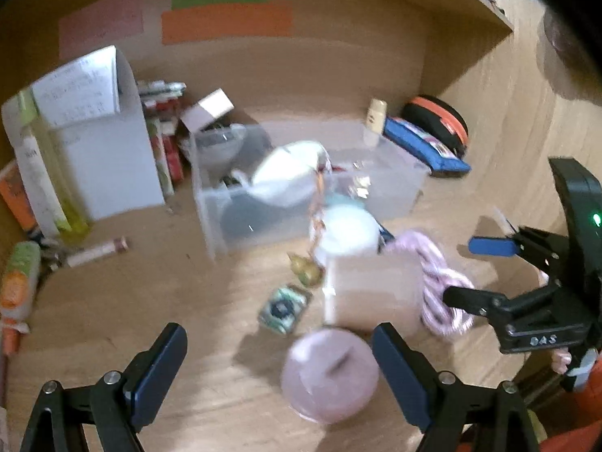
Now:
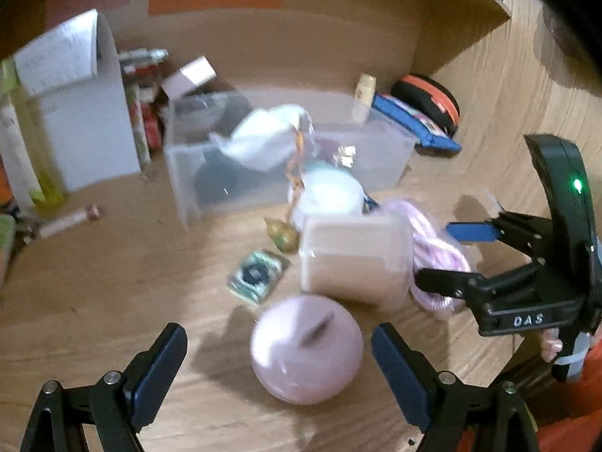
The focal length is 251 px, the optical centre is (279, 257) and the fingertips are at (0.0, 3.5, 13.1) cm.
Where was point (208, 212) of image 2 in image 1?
[234, 247]
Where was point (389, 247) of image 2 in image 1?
[401, 283]
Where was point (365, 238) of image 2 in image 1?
[381, 276]
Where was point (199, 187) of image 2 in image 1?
[225, 225]
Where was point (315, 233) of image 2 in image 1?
[336, 273]
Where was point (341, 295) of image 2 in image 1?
[359, 327]
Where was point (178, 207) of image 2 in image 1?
[207, 244]
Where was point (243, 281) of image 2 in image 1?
[271, 315]
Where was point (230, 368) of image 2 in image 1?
[262, 393]
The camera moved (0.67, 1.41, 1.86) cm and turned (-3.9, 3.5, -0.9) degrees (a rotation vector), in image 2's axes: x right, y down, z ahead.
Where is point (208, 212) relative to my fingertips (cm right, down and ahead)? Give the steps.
In image 1: (234, 247)
Lens distortion: too large to triangulate
Estimated depth ≈ 21.8 cm
Right of the camera ≈ -6.5 cm
Down from the camera ≈ -4.1 cm
Offset = (right, down, depth) - fingertips = (-6.5, -4.1, 21.8) - (0.0, 3.5, 13.1) = (-6.5, -7.6, 8.7) cm
If I closed now, would that point be between the fingertips? no
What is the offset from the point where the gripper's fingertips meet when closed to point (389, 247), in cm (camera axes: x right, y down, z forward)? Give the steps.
In image 1: (401, 283)
Lens distortion: too large to triangulate
Estimated depth ≈ 13.2 cm
Right of the camera ≈ 6.2 cm
Down from the camera ≈ -0.5 cm
Offset = (right, down, depth) - fingertips = (6.2, -0.5, 13.2) - (0.0, 3.5, 13.1) = (6.2, -4.0, 0.1) cm
If I closed now, would that point be between the fingertips? no
